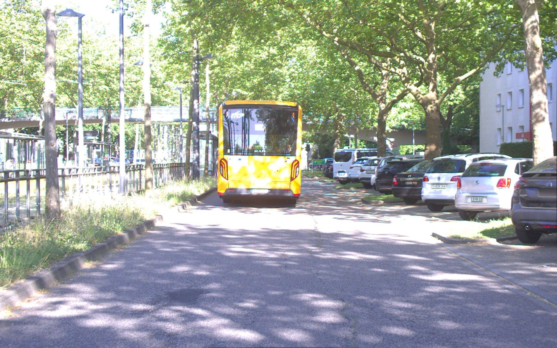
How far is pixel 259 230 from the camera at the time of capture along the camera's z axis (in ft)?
66.2

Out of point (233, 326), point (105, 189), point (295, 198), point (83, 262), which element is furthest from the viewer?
point (295, 198)

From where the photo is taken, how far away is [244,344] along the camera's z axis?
316 inches

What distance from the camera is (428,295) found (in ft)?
36.4

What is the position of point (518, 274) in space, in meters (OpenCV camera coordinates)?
(3.16, 1.35, 12.99)

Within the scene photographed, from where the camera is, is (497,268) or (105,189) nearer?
(497,268)

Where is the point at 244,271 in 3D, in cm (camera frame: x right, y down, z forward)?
(-43, 132, 1301)

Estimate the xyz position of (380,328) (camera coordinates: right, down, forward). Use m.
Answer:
(0.93, 1.40, 8.89)

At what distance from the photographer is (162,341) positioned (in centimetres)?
817

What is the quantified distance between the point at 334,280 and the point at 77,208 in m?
8.26

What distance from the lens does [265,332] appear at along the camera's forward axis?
8555 millimetres

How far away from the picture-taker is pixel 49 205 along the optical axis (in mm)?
17749

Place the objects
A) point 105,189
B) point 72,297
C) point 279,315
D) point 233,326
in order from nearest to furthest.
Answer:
point 233,326
point 279,315
point 72,297
point 105,189

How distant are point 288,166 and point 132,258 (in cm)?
1533

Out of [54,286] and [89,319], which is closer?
[89,319]

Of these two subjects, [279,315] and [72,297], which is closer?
[279,315]

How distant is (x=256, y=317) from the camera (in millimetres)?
9408

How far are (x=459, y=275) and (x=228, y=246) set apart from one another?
4764 millimetres

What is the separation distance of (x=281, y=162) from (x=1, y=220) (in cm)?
1533

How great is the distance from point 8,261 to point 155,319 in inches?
108

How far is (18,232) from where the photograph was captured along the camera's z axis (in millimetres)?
13571

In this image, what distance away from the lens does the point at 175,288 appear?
11208 mm

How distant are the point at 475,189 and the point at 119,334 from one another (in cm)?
1602
